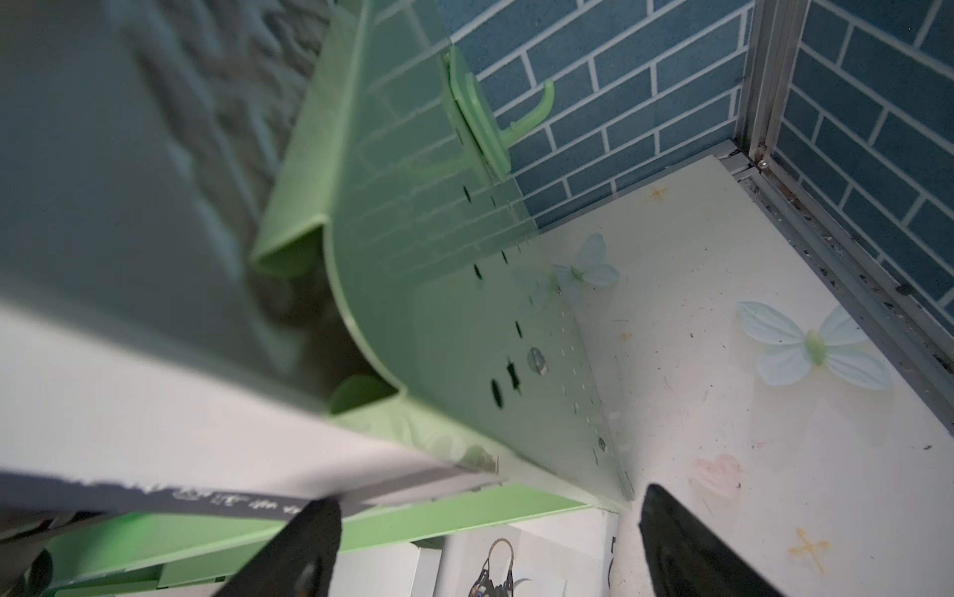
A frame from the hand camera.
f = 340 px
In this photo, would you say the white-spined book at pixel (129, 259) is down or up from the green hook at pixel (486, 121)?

down

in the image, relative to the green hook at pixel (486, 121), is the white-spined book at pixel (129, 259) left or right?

left

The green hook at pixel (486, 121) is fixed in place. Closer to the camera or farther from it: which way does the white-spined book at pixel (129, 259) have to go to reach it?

farther

